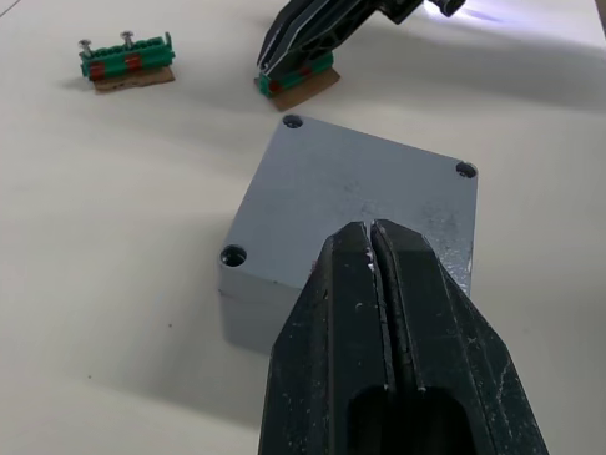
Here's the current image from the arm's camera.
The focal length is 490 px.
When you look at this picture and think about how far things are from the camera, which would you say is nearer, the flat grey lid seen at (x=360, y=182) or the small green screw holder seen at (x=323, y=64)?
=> flat grey lid
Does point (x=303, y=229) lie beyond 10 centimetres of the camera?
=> Yes
